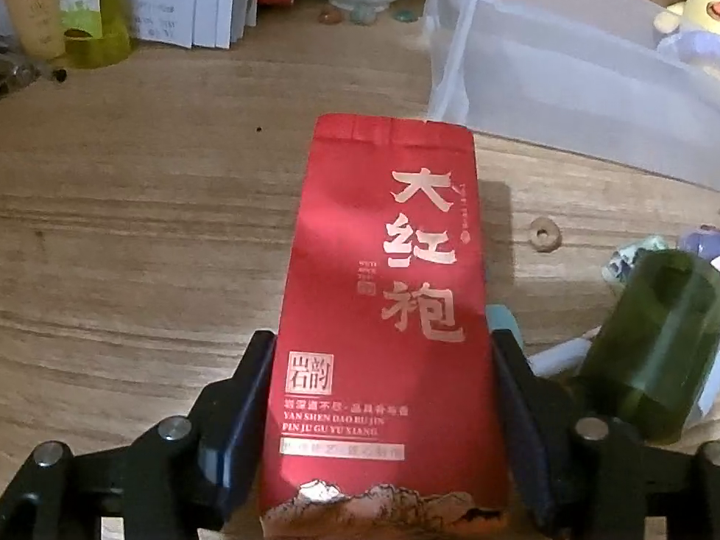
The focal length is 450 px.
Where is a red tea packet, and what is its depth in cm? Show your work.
Position in the image: (384, 339)
Edge pixels: (277, 336), (490, 346)
Apparent span = √((490 - 277)² + (346 - 336)²) = 213 px
Real span ≈ 5.2 cm
Depth = focal length · real span / apparent span = 450 · 5.2 / 213 = 11.0 cm
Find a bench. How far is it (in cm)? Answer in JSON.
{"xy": [89, 266], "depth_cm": 14.3}
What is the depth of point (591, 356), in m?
0.120
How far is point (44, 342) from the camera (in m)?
0.119
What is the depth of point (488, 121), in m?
0.230
